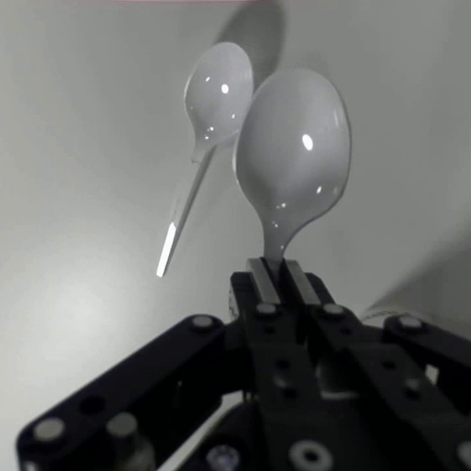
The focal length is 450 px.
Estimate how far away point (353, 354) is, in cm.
9.9
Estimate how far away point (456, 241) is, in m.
0.25
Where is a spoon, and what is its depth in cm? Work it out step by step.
Position in the image: (292, 157)
Endpoints: (240, 186), (350, 148)
Span in pixels = √((350 − 240)² + (186 − 148)²) = 116 px
Real span ≈ 4.1 cm
Depth = focal length × real span / span in pixels = 450 × 4.1 / 116 = 15.9 cm
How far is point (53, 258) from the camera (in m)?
0.34
